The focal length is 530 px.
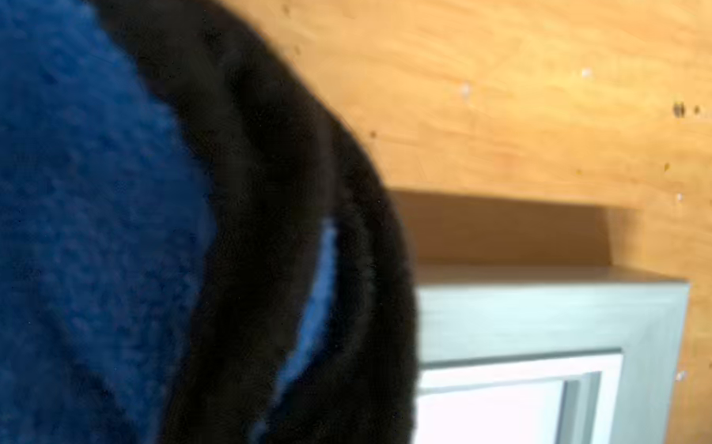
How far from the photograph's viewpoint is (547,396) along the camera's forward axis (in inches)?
5.75

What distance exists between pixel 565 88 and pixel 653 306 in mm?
55

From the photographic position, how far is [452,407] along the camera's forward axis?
0.130m

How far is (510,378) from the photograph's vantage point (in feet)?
0.421

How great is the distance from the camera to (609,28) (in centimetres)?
15.1

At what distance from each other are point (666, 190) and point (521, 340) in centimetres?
7.5

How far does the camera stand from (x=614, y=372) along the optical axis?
0.146 metres

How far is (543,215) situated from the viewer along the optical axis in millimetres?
148

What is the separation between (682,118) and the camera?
0.171 metres

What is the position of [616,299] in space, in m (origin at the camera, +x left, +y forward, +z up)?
(-0.060, 0.141, -0.018)

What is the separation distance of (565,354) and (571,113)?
5.6cm

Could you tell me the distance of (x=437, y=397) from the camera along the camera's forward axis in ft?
0.418

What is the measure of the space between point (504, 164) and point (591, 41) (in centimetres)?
3.7

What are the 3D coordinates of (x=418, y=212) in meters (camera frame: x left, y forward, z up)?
(-0.013, 0.128, 0.002)

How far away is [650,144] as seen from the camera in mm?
166

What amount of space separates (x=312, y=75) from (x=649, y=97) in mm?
100

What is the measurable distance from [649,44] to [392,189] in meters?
0.084

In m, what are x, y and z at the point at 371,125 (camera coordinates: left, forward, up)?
(-0.002, 0.118, 0.019)
